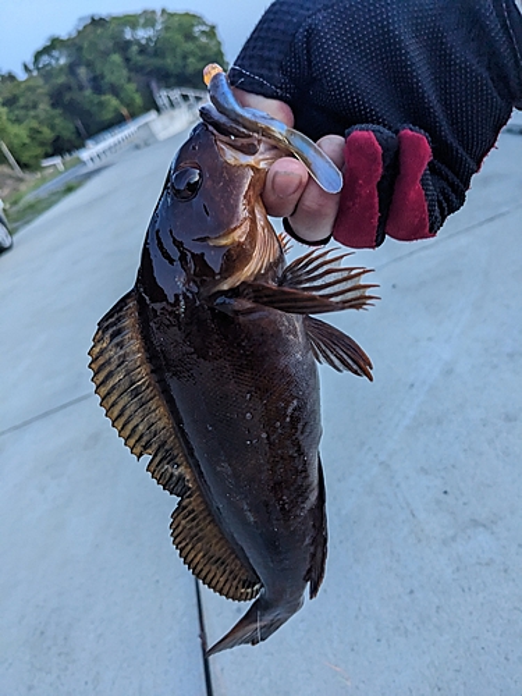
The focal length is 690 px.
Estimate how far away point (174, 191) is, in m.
0.30
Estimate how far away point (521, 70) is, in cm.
33.1
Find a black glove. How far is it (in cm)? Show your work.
Pixel: (386, 188)
Edges: (377, 245), (391, 132)
Span in pixels = √((391 - 377)² + (245 - 132)²) = 114 px
True span ≈ 5.0 cm
Distance from the camera = focal length × true span / span in pixels = 690 × 5.0 / 114 = 30.3 cm
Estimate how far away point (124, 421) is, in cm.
31.3
